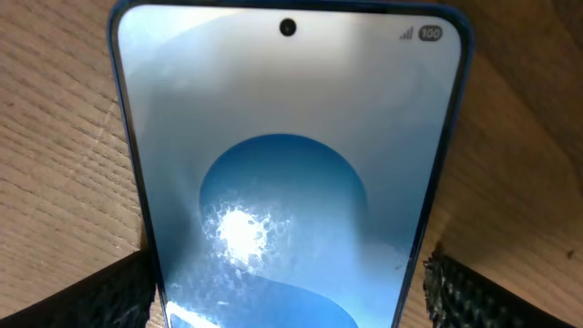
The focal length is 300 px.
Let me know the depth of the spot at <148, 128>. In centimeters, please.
About 7.4 cm
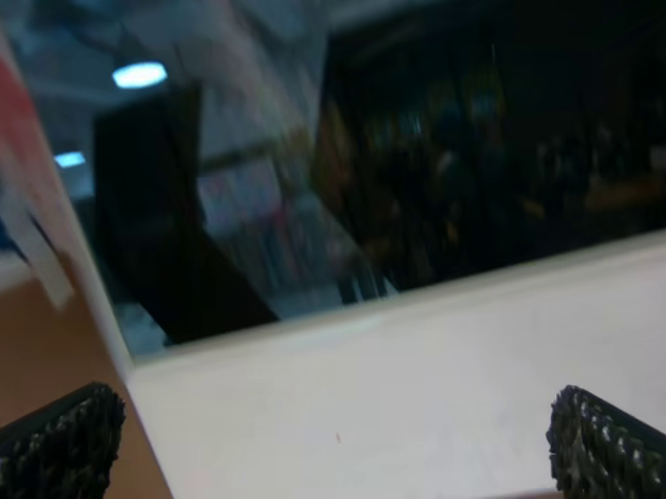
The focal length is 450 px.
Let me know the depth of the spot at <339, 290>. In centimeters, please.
About 73.4 cm
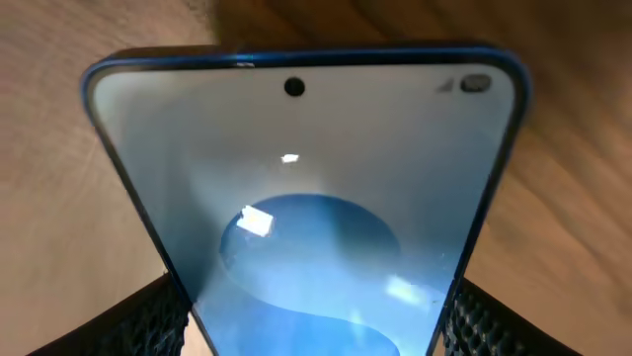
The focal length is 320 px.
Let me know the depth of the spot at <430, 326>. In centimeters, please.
About 9.0 cm
